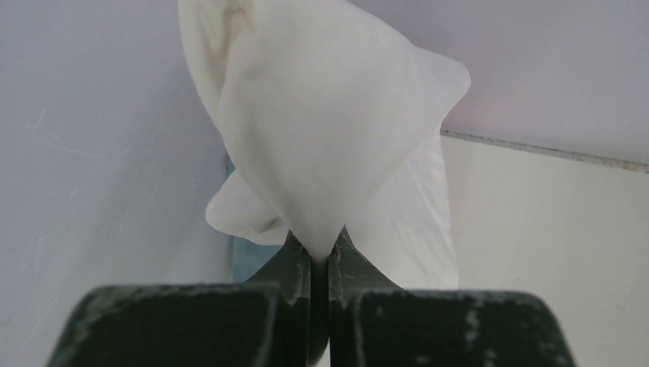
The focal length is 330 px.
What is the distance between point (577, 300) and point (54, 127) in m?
0.578

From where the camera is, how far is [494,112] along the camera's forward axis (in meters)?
0.435

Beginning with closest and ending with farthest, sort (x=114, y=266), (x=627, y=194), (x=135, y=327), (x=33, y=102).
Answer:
(x=135, y=327) < (x=33, y=102) < (x=114, y=266) < (x=627, y=194)

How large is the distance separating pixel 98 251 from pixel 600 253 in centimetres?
58.1

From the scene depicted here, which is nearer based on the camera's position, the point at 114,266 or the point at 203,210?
the point at 114,266

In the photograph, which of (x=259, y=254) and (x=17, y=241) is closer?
(x=17, y=241)

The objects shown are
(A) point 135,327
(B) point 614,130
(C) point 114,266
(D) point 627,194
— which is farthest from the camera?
(D) point 627,194

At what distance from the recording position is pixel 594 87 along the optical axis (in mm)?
335

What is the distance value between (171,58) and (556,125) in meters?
0.469

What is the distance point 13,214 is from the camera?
256 mm

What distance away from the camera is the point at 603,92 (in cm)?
33.7

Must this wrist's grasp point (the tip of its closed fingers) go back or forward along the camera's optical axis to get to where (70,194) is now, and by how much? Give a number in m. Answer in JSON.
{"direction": "forward", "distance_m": 0.142}

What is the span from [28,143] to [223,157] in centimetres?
24.2

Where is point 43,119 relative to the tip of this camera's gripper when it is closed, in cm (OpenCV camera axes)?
(-22.2, -7.0, 10.8)

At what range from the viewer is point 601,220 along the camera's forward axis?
42.1cm

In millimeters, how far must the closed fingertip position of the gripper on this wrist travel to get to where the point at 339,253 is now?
50

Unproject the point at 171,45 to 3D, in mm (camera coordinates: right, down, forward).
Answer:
(-166, -147, 348)

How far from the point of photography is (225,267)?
54.8 cm

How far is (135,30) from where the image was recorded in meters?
0.307

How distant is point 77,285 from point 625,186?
2.138 ft

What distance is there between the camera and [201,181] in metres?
0.449

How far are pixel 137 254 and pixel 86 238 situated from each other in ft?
0.228

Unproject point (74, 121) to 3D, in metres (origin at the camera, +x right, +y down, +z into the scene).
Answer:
(-0.216, -0.053, 0.279)

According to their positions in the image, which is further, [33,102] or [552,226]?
[552,226]

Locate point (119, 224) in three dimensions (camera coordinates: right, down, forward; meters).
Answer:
(-0.219, 0.043, 0.345)

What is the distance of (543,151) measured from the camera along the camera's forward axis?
47.1 cm

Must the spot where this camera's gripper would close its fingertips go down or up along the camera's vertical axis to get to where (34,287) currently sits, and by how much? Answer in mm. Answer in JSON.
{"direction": "down", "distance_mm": 71}
